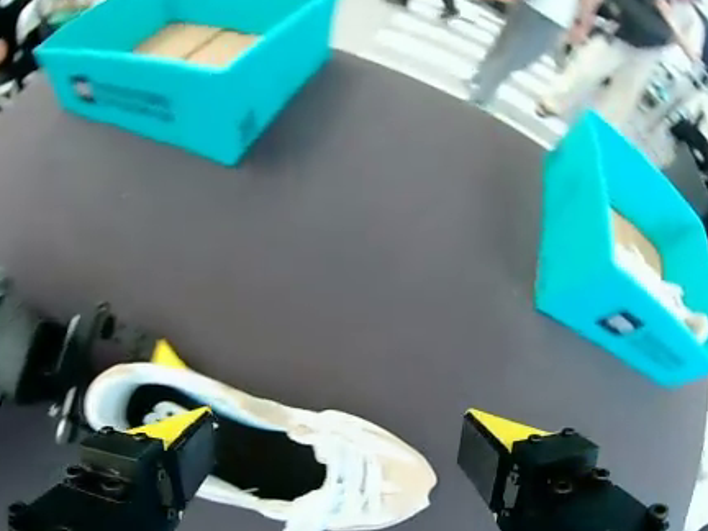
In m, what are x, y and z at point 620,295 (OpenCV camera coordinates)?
(0.299, 0.027, 0.301)

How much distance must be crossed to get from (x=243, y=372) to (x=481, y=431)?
0.26 metres

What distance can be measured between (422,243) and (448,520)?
1.028 ft

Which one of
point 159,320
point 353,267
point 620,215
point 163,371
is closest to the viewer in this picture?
point 163,371

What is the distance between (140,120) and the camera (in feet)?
1.17

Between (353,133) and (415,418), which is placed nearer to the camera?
(415,418)

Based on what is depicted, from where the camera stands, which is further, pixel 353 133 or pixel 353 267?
pixel 353 133

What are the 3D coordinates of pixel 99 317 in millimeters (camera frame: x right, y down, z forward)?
(-208, 39, 224)

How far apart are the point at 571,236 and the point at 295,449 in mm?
394

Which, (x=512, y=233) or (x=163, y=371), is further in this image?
(x=512, y=233)

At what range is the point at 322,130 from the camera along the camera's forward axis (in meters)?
0.44

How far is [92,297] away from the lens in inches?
11.59

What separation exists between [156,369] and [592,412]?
0.51 metres

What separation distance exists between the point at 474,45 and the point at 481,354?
278.3cm

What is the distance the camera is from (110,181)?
13.84 inches

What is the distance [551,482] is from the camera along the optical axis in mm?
60

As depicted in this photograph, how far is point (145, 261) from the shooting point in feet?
1.06

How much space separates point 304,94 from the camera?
0.47 meters

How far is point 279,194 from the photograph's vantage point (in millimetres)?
386

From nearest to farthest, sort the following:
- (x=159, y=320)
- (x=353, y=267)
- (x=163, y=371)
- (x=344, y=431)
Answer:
(x=163, y=371) → (x=344, y=431) → (x=159, y=320) → (x=353, y=267)

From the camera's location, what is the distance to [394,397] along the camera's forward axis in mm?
322

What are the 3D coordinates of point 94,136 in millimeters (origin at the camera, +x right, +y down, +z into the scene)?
(-373, -197, 373)

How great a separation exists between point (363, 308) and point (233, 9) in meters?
0.56
